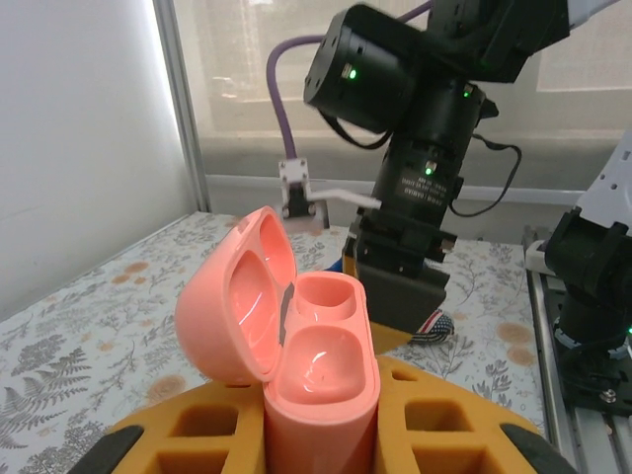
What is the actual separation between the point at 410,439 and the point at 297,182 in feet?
0.722

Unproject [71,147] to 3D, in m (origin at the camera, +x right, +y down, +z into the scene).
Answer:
(-0.434, -0.162, 0.696)

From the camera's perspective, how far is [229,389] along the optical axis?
0.254ft

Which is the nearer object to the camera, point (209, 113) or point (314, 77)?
point (314, 77)

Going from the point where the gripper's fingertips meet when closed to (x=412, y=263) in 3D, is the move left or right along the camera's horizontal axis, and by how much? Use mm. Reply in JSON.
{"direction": "right", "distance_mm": 63}

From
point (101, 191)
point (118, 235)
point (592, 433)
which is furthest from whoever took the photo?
point (118, 235)

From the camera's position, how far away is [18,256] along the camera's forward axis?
635mm

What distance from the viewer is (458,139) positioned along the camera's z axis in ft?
0.847

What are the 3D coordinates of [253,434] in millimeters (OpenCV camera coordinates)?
(-10, 33, 65)

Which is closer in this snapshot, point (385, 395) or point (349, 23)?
point (385, 395)

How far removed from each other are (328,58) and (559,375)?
384mm

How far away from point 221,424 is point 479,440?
0.045 meters

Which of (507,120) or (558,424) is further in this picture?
(507,120)

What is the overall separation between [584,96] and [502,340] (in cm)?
47.8

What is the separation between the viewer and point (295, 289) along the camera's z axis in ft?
0.328

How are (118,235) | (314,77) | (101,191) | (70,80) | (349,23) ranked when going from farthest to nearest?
(118,235) > (101,191) > (70,80) > (314,77) > (349,23)

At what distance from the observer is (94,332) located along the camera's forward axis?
52.9 centimetres

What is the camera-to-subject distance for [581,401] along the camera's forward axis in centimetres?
36.4

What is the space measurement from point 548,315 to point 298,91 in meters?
0.634

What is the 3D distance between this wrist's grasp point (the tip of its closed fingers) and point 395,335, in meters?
0.169

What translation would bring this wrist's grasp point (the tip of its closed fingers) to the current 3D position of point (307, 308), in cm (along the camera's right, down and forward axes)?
(-0.3, -1.8, 0.0)

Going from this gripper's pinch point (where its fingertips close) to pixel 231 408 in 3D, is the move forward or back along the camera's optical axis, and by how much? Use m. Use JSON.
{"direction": "back", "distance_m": 0.022}

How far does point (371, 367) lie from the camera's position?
0.071 m

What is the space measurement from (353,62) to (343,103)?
25mm

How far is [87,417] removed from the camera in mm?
397

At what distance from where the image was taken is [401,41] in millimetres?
239

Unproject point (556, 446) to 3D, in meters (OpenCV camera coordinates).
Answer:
(0.211, 0.181, 0.332)
